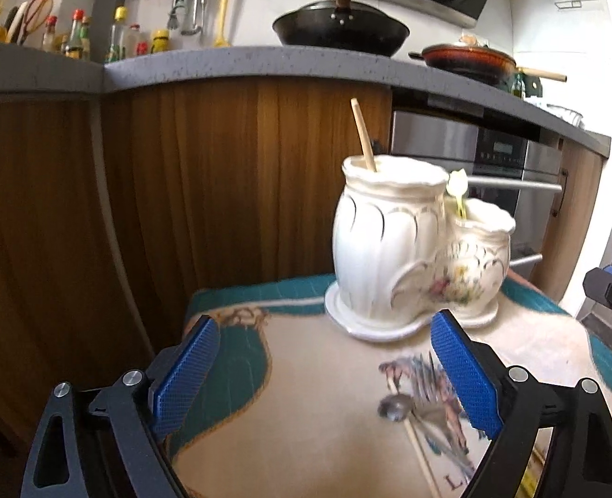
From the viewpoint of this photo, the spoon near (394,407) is 18.6 centimetres away.
